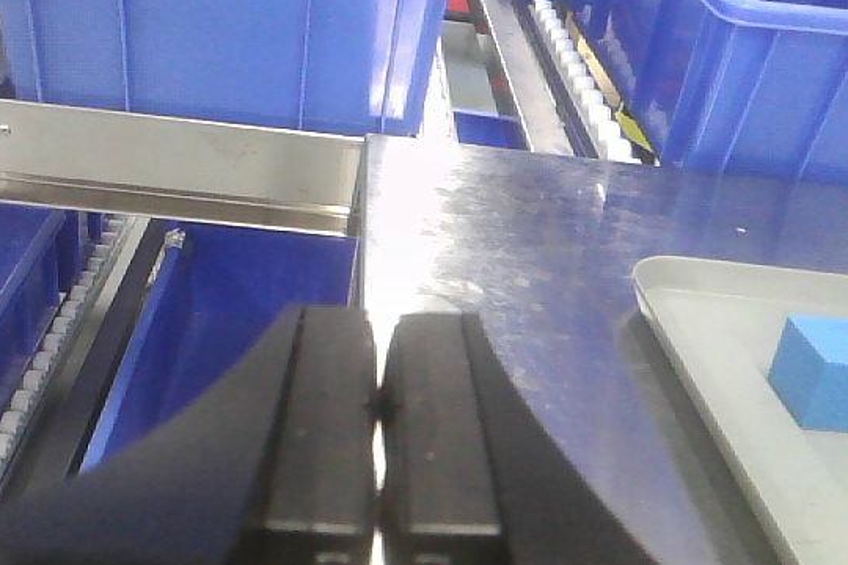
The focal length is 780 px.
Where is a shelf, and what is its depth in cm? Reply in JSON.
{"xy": [121, 157], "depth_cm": 63.0}
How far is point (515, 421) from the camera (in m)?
0.091
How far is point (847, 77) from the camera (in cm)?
57.7
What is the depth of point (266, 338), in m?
0.111
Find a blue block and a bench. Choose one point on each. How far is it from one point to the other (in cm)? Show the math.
Blue block: pixel (829, 374), depth ≈ 32.6 cm
Bench: pixel (512, 261), depth ≈ 45.5 cm
Offset in the image plane ≈ 11.2 cm
Depth offset = 45.5 - 32.6 = 12.9 cm
Distance = √(offset in the image plane² + depth offset²) = √(11.2² + 12.9²) = 17.1 cm
